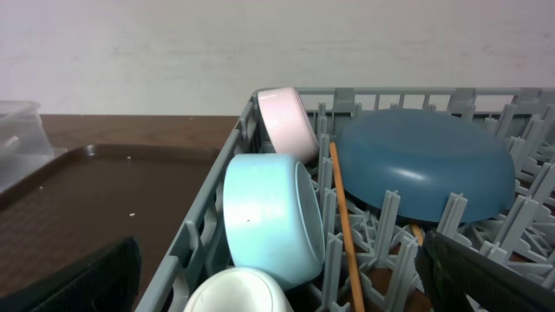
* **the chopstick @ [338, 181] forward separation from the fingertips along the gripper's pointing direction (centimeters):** 19.0
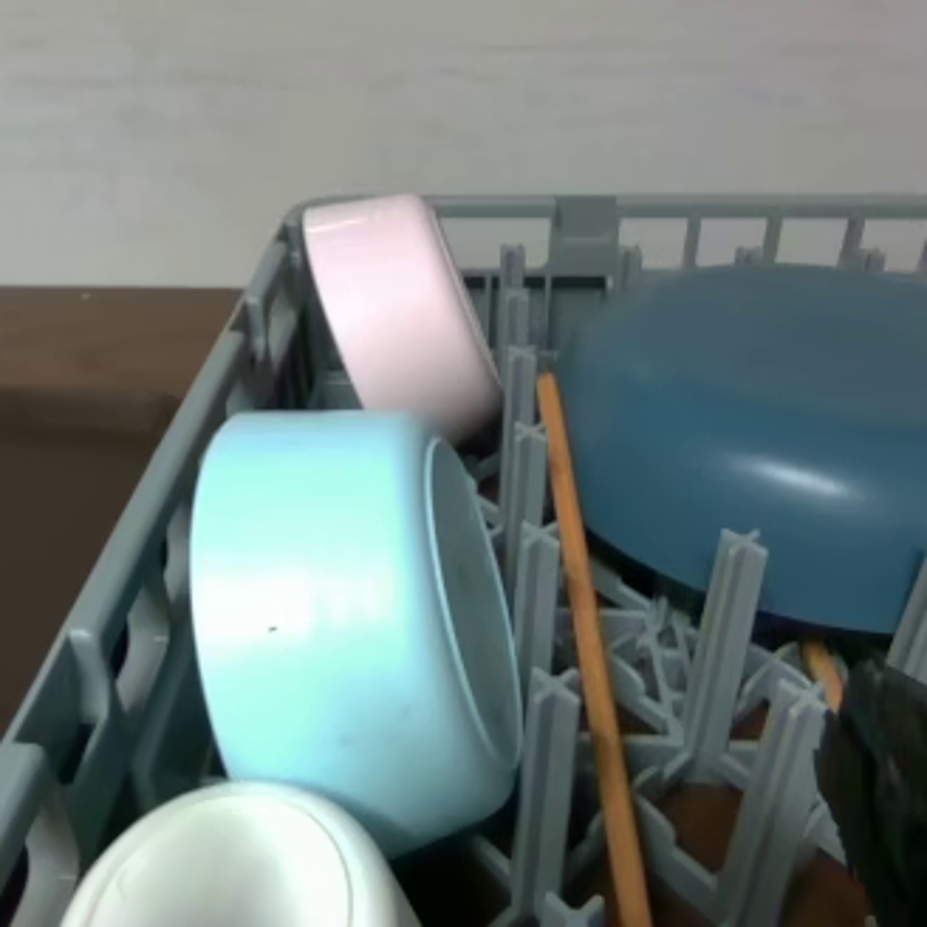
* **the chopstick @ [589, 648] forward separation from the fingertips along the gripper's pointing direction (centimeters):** 14.3
